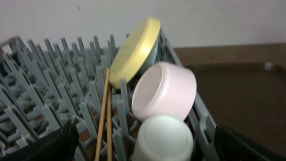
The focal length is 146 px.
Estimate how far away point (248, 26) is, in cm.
57.3
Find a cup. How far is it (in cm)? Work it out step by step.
Location: (163, 135)
Endpoints: (137, 137), (192, 137)
Size in the image = 192 - 137 = 55 px
Physical size ≈ 5.7 cm
Distance from the camera = focal length × physical size / size in the image = 146 × 5.7 / 55 = 15.1 cm
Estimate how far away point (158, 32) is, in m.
0.268
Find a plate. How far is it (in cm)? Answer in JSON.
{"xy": [134, 51], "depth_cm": 26.0}
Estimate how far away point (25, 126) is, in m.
0.231
